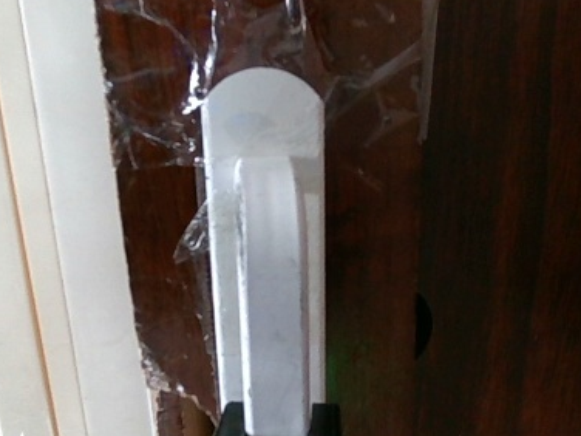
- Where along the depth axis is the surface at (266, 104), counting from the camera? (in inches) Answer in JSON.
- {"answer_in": 5.4}
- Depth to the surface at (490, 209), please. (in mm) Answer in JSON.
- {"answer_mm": 233}
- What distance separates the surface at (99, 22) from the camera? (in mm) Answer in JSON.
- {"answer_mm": 144}
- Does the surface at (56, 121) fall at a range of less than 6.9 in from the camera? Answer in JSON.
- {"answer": false}
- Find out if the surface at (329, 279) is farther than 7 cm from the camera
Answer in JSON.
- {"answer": true}
